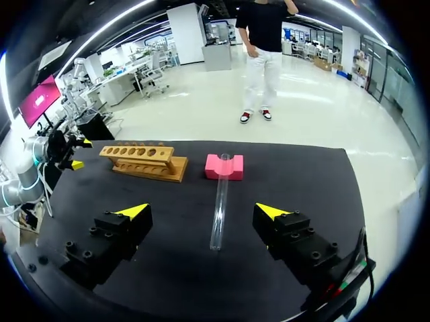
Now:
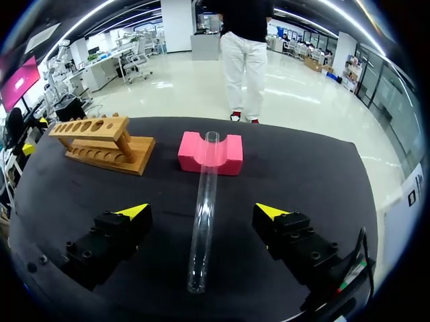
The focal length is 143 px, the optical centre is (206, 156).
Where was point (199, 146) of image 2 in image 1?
[217, 163]
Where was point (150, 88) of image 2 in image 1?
[168, 101]
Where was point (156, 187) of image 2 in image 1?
[191, 189]
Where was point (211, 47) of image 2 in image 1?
[223, 57]
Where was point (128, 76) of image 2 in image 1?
[146, 90]
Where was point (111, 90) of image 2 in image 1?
[130, 104]
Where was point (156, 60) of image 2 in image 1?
[170, 73]
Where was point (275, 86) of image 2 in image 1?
[287, 91]
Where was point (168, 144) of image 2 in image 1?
[196, 161]
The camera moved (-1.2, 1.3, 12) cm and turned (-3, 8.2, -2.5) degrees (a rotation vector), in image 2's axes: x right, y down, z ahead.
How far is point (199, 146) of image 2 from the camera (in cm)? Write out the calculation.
Same point in image 1: (217, 163)
Lens distortion: small
With the camera's turn undone = (217, 163) rotated by (3, -8.2, 2.5) degrees = (196, 156)
Shift in y = 156 - 146 = 10 px
Pixels from centre = 156 - 156 = 0 px
Depth = (focal length * move down - pixels from centre * move ahead) / shift = (143 * 1.3 - 0 * 12) / 10 = (185.9 - 0) / 10 = 185.9 / 10 = 18.6 cm
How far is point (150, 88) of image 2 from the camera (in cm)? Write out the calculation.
Same point in image 1: (168, 101)
Lens distortion: too large to triangulate
Estimated depth ~ 208.2 cm
